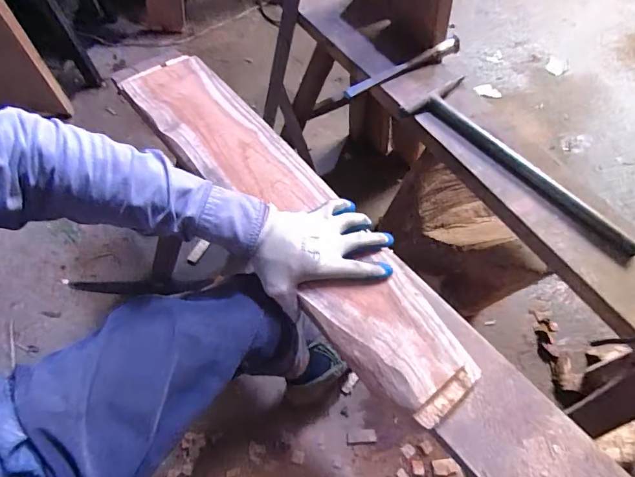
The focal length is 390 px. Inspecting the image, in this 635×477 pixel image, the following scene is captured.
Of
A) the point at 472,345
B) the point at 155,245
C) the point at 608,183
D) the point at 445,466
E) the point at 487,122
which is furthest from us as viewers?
the point at 608,183

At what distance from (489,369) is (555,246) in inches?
9.07

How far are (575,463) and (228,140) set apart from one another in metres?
0.596

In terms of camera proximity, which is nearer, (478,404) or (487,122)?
(478,404)

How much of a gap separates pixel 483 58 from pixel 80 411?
1.758 metres

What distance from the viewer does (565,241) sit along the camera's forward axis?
587 mm

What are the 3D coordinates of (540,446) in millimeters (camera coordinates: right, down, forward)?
(250, 233, 440)

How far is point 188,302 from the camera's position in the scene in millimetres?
460

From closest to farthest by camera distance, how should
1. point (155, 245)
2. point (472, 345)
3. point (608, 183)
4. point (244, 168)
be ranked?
point (472, 345)
point (244, 168)
point (155, 245)
point (608, 183)

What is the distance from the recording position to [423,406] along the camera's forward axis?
0.424 meters

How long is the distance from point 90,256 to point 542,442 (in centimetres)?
104.1

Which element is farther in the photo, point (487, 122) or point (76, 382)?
point (487, 122)

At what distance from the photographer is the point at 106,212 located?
395 millimetres

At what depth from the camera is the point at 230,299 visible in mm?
466

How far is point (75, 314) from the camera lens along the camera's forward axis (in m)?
0.936

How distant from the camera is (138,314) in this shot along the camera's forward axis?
18.58 inches

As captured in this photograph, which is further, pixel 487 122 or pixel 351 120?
pixel 351 120

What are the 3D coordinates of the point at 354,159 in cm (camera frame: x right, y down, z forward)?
(12.2, -26.0, 129.9)

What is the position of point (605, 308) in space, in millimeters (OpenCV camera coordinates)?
(408, 99, 557)

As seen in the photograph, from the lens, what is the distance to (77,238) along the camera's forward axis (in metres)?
1.049

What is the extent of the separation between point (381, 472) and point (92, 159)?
2.616 feet

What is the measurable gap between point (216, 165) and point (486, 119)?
47.7cm

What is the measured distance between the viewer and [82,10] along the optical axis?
1.424m
